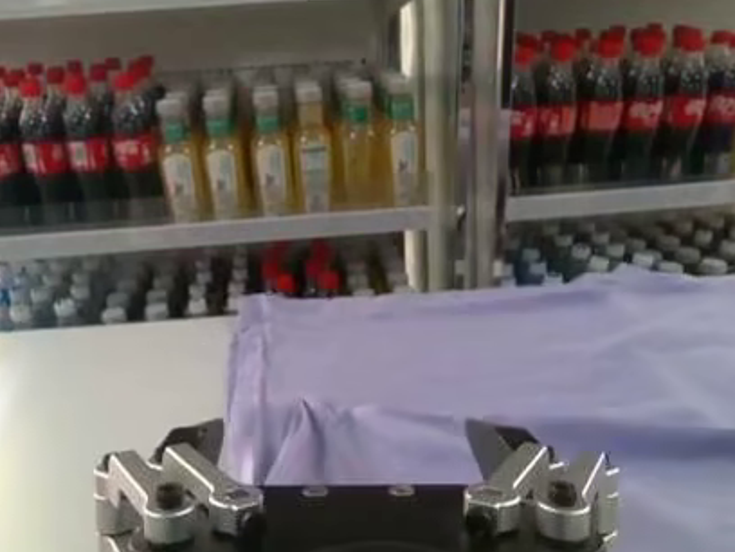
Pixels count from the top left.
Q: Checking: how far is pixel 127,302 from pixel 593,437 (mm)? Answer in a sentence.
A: In the real scene, pixel 127,302 and pixel 593,437 are separated by 914 mm, point to point.
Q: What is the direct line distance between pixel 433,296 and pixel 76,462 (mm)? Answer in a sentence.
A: Measured point to point, pixel 433,296 and pixel 76,462 are 290 mm apart.
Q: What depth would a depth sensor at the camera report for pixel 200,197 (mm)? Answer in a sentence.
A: Pixel 200,197 appears at a camera distance of 948 mm.
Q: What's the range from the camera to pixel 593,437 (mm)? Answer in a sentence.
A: Seen from the camera, pixel 593,437 lies at a depth of 326 mm.
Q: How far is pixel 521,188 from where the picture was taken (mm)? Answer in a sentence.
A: The depth of pixel 521,188 is 1033 mm.
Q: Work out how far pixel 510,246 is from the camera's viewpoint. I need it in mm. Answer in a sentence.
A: The estimated depth of pixel 510,246 from the camera is 1249 mm.
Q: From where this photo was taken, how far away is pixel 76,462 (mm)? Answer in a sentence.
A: Pixel 76,462 has a depth from the camera of 307 mm.
